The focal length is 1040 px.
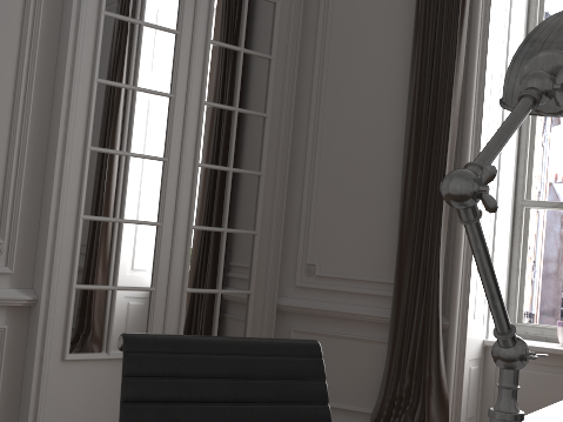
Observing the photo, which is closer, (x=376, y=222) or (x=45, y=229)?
(x=45, y=229)

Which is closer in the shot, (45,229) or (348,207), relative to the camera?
(45,229)

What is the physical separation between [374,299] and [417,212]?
0.56 meters

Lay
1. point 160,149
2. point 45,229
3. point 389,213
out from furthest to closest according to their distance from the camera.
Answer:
1. point 389,213
2. point 160,149
3. point 45,229

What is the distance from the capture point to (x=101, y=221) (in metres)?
5.12

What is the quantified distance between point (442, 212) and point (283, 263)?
105 centimetres

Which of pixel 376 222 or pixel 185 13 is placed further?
pixel 376 222

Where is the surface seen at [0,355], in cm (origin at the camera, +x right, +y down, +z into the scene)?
(-127, 65, 480)

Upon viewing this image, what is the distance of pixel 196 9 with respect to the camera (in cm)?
547

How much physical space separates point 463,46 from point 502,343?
186 inches

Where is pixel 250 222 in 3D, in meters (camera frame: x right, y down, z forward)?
(-0.17, 0.06, 5.85)

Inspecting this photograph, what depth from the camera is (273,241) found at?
19.5 ft

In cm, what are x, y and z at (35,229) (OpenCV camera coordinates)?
(-115, 9, 491)

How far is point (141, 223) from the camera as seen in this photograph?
5281 millimetres

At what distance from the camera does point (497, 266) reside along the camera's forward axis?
5926 mm

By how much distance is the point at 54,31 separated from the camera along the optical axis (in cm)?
493

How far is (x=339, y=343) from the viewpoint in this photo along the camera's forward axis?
19.3 feet

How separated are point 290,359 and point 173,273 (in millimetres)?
3151

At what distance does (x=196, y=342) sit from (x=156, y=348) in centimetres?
9

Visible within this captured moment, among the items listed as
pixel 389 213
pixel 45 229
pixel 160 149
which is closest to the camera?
pixel 45 229

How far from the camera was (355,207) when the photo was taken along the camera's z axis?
5.89m

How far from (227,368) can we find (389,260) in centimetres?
358

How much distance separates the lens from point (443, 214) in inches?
217
